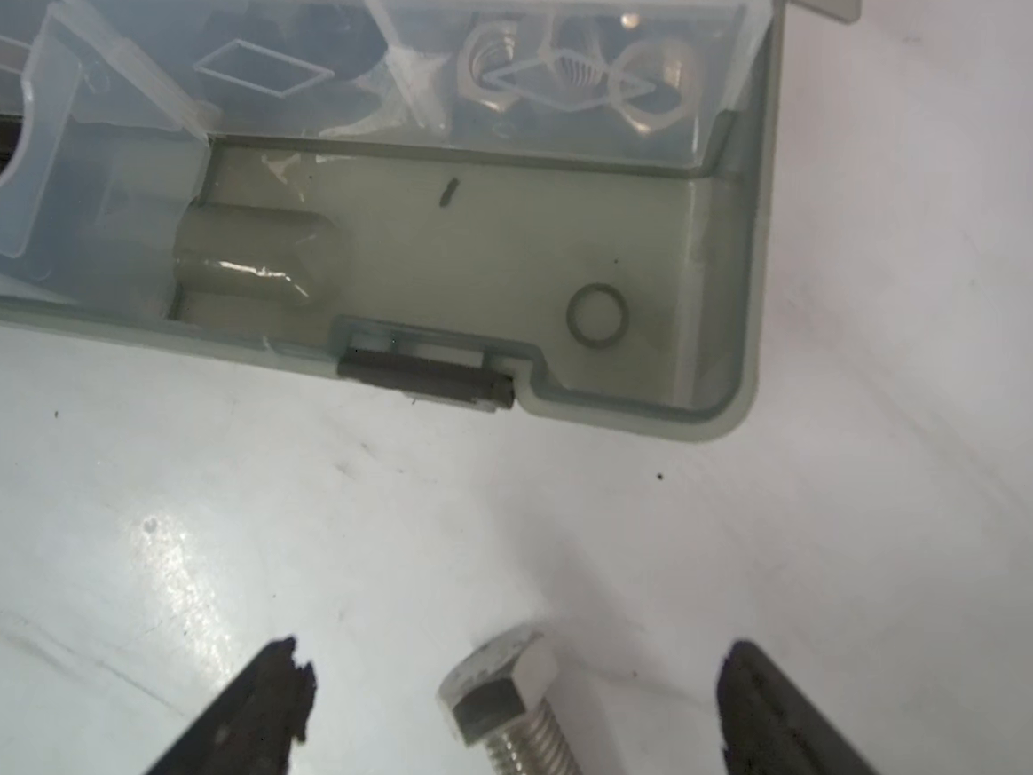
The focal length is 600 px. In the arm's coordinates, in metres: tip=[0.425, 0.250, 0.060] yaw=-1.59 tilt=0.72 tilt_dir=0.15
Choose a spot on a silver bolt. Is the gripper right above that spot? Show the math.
Silver bolt: at (493, 691)
Where the gripper would land: (521, 628)
Gap right in the picture ≈ -0.004 m
Gap up in the picture ≈ -0.009 m
Picture right, in the arm's axes = (cos(yaw), sin(yaw)) = (cos(-1.59), sin(-1.59)) = (-0.019, -1.000)
Picture up, in the arm's axes = (-sin(yaw), cos(yaw)) = (1.000, -0.019)
Move = gap right × picture right + gap up × picture up = -0.004 × (-0.019, -1.000) + (-0.009) × (1.000, -0.019) = (-0.009, 0.004) m
New position = tip + move = (0.425, 0.250) + (-0.009, 0.004) = (0.416, 0.254) m
Length of the move = √((-0.009)² + 0.004²) = 0.010 m
Lined up (within 0.02 m)? 0.010 < 0.02, so yes
